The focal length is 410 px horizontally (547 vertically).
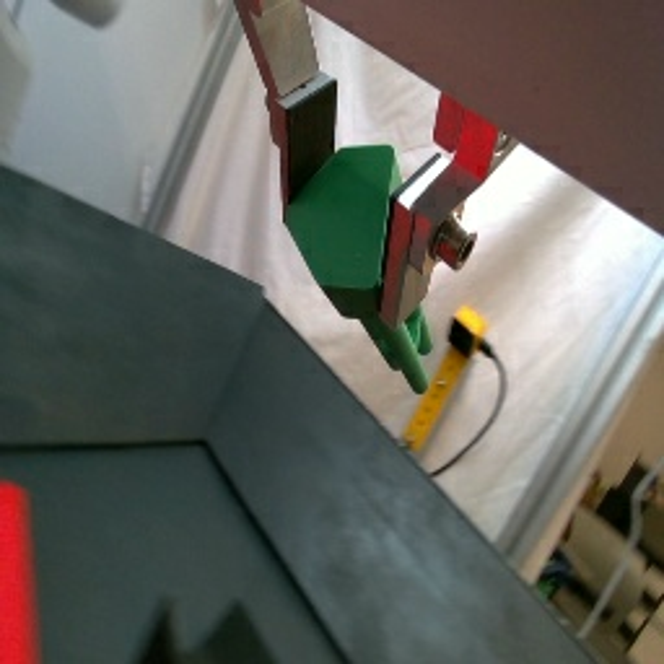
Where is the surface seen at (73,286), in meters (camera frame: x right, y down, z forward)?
(-0.274, -0.040, 0.441)

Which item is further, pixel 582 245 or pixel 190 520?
pixel 582 245

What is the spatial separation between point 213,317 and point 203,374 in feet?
0.226

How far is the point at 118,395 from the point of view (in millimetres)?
472

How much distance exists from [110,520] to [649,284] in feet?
2.177

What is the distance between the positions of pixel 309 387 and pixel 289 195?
1.626ft

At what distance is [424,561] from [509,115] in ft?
1.623

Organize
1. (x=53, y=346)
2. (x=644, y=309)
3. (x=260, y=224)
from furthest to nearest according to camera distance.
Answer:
(x=260, y=224)
(x=644, y=309)
(x=53, y=346)

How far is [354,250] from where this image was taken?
132mm

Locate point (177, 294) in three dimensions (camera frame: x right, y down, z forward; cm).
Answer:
(-20.3, -4.2, 56.1)

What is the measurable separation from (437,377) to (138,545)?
17.01 inches

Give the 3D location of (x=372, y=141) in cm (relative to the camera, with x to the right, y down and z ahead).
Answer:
(9.3, -28.1, 78.4)

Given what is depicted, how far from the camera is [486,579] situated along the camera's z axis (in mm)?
486

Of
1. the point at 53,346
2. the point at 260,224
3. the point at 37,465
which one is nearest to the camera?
the point at 37,465

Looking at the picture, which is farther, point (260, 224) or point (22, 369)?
point (260, 224)

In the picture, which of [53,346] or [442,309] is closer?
[53,346]

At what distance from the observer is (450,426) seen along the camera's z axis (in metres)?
0.652

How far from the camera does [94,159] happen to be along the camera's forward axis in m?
0.928

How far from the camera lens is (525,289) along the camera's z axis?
61.8cm

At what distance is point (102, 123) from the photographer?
2.982ft

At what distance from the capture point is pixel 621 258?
1.832ft

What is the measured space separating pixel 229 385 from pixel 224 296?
0.343 feet

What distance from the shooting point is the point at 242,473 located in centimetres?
55.1
